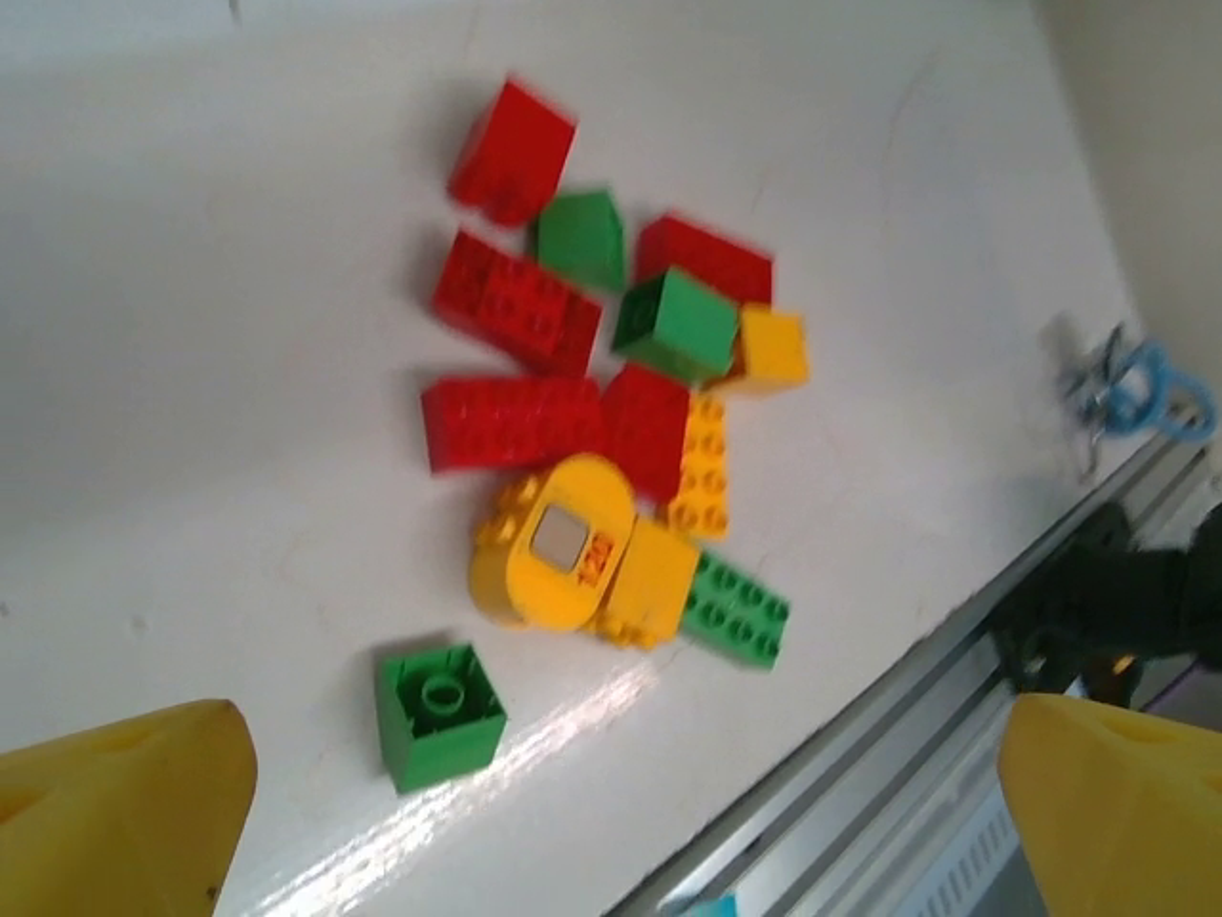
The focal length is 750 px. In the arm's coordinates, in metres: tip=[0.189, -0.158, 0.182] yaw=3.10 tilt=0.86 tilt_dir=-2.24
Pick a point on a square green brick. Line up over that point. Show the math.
Square green brick: at (443, 717)
Where the gripper would land: (314, 667)
Error right in the picture ≈ 0.035 m
Error up in the picture ≈ -0.015 m
Picture right, in the arm's axes = (cos(yaw), sin(yaw)) = (cos(3.10), sin(3.10)) = (-0.999, 0.042)
Picture up, in the arm's axes = (-sin(yaw), cos(yaw)) = (-0.042, -0.999)
Move = error right * picture right + error up * picture up = 0.035 * (-0.999, 0.042) + (-0.015) * (-0.042, -0.999) = (-0.034, 0.016) m
New position = tip + move = (0.189, -0.158) + (-0.034, 0.016) = (0.155, -0.142) m
Distance to move = sqrt((-0.034)^2 + 0.016^2) = 0.038 m
Lined up before the move (within 0.02 m)? 0.038 >= 0.02, so no
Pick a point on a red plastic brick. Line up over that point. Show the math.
Red plastic brick: at (510, 163)
Where the gripper would land: (314, 667)
Error right in the picture ≈ 0.049 m
Error up in the picture ≈ 0.175 m
Picture right, in the arm's axes = (cos(yaw), sin(yaw)) = (cos(3.10), sin(3.10)) = (-0.999, 0.042)
Picture up, in the arm's axes = (-sin(yaw), cos(yaw)) = (-0.042, -0.999)
Move = error right * picture right + error up * picture up = 0.049 * (-0.999, 0.042) + 0.175 * (-0.042, -0.999) = (-0.056, -0.173) m
New position = tip + move = (0.189, -0.158) + (-0.056, -0.173) = (0.133, -0.331) m
Distance to move = sqrt((-0.056)^2 + (-0.173)^2) = 0.182 m
Lined up before the move (within 0.02 m)? 0.182 >= 0.02, so no
